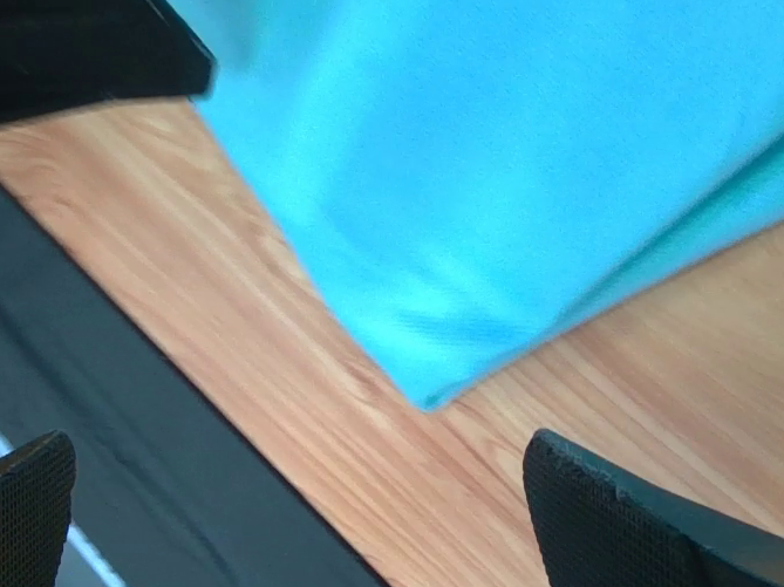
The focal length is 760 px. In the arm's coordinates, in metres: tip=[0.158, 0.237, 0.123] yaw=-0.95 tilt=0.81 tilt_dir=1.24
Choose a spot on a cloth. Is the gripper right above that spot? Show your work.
Cloth: pixel (527, 104)
Going straight down, the gripper lands at: (481, 329)
Offset right in the image ≈ 0.011 m
Offset up in the image ≈ 0.066 m
Image right, in the arm's axes = (cos(yaw), sin(yaw)) = (cos(-0.95), sin(-0.95)) = (0.582, -0.813)
Image up, in the arm's axes = (-sin(yaw), cos(yaw)) = (0.813, 0.582)
Move = offset right × image right + offset up × image up = 0.011 × (0.582, -0.813) + 0.066 × (0.813, 0.582) = (0.060, 0.029) m
Target = tip + move = (0.158, 0.237) + (0.060, 0.029) = (0.218, 0.266) m
Length of the move = √(0.060² + 0.029²) = 0.067 m
Lined up (within 0.02 m)? 0.067 ≥ 0.02, so no
